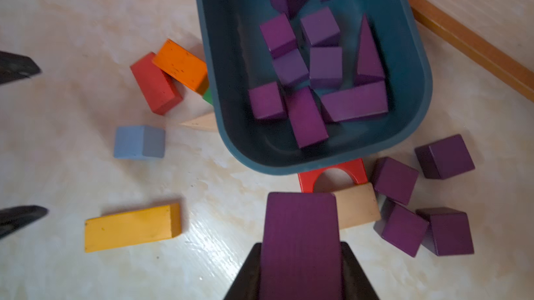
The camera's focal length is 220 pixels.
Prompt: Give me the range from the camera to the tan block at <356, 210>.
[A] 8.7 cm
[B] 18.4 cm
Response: [B] 18.4 cm

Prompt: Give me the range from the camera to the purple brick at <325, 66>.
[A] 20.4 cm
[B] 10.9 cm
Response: [A] 20.4 cm

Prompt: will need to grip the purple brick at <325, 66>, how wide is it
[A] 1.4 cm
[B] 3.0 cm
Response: [B] 3.0 cm

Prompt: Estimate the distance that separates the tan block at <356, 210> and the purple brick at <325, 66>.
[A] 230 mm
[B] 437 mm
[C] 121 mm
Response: [C] 121 mm

